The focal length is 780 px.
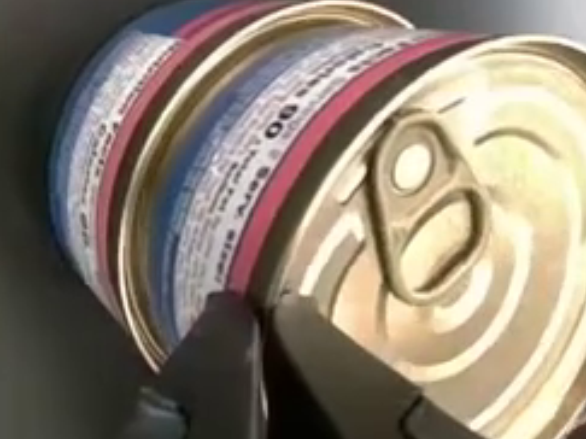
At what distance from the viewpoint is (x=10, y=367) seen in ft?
0.579

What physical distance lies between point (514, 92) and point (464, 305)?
0.035 meters

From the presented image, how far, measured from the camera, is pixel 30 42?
155mm

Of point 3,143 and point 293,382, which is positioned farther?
point 3,143

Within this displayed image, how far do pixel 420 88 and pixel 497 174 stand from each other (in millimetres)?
23

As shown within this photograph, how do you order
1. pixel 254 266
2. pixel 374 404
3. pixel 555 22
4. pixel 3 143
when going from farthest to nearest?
pixel 555 22
pixel 3 143
pixel 254 266
pixel 374 404

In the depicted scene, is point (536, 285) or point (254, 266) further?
point (536, 285)

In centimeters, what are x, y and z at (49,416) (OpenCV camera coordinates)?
(-6.0, 4.8, 18.7)

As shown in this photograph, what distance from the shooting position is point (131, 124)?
143 millimetres

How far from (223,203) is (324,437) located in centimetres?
5.3

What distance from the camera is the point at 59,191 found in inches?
6.31

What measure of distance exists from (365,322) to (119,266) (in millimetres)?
49

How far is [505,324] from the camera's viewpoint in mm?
139

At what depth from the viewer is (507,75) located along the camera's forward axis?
0.406 ft

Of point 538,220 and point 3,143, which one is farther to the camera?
point 3,143

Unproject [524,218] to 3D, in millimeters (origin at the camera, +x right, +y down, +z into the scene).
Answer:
(38, 0, 135)

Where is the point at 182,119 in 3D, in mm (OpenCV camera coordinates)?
(-20, -17, 135)

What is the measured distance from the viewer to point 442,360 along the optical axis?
133mm

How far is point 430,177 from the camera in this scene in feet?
0.397

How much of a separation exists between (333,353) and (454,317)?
5.3 centimetres

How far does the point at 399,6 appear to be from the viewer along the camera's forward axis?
0.211 m

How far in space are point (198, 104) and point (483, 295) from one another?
5.7 centimetres

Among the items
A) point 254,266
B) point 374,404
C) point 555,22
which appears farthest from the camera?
point 555,22
